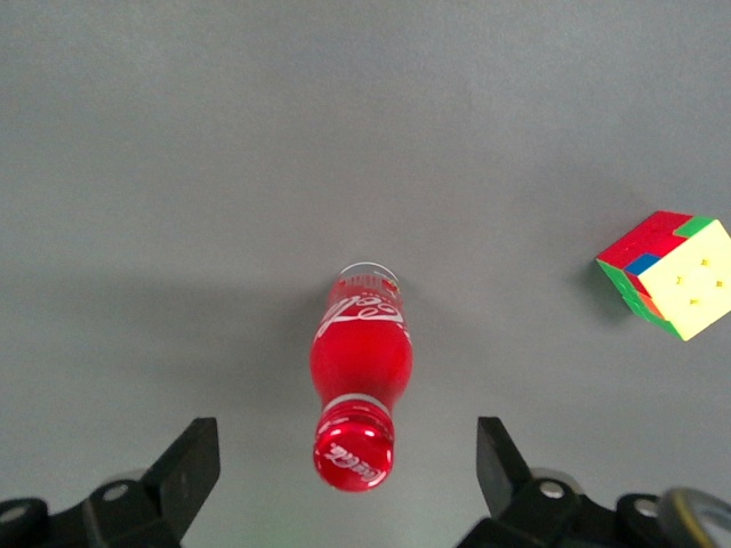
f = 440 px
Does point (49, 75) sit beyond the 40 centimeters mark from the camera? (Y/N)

N.

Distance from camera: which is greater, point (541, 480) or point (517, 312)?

point (517, 312)

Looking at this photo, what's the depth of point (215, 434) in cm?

14.1

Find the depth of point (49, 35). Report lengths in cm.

28.0

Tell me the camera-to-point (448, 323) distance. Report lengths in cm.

33.2

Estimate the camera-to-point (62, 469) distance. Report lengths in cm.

35.7

